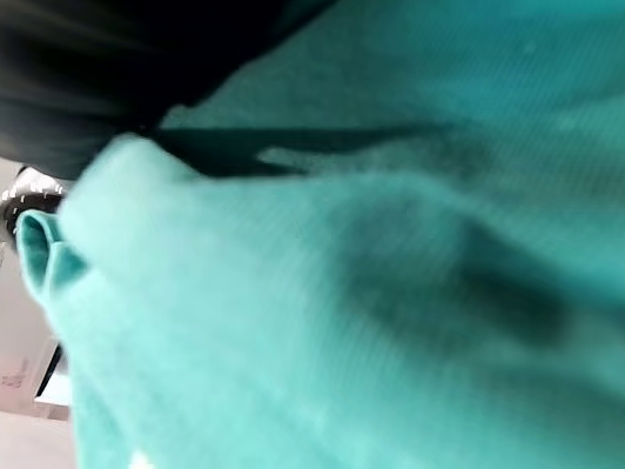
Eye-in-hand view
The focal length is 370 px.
Please tell me the depth of the point at x=382, y=46 as seen from the camera. 6.1 cm
How far into the scene is the point at x=489, y=431, counting from the camera? 4.1 cm
What is the depth value of the point at x=201, y=279? 5.7 cm
